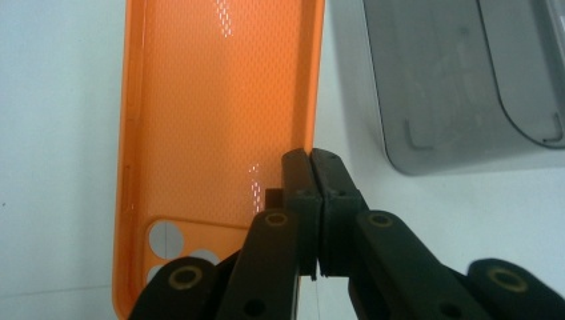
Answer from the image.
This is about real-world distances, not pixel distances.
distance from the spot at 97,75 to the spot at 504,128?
roughly 11.6 inches
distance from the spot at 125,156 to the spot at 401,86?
roughly 7.4 inches
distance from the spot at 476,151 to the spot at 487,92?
roughly 1.9 inches
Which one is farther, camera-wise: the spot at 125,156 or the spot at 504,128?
The spot at 504,128 is further away.
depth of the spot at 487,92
Around 8.7 inches.
